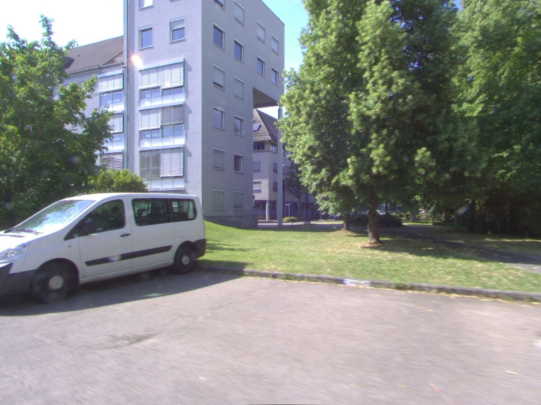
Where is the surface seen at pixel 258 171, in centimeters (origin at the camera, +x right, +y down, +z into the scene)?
(-193, -467, 5326)

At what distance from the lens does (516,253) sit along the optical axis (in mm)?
11266

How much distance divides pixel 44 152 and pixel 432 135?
45.3 ft

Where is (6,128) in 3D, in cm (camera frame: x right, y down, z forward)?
(-976, -265, 1266)

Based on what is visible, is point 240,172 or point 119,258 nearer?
point 119,258

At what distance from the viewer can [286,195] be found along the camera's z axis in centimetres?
5790

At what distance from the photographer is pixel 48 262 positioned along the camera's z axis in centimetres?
586

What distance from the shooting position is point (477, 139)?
11539 mm

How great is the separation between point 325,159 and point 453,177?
4.55 meters

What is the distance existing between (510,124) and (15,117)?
712 inches

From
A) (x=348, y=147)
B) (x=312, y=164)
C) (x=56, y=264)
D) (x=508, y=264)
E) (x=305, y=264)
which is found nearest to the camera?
(x=56, y=264)

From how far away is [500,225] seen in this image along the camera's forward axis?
20.1 m

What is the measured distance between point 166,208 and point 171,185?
1852cm

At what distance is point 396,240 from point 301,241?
4779mm

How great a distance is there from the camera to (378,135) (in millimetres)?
10482

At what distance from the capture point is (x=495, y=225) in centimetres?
2147

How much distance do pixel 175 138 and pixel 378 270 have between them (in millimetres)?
21074

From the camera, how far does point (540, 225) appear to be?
1637 cm

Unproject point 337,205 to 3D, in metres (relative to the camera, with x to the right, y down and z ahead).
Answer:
(2.53, 0.09, 12.38)

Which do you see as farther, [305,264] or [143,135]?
[143,135]

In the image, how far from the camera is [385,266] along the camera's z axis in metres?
8.54

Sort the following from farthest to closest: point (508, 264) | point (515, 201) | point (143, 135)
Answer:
point (143, 135), point (515, 201), point (508, 264)

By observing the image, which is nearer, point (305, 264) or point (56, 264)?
point (56, 264)
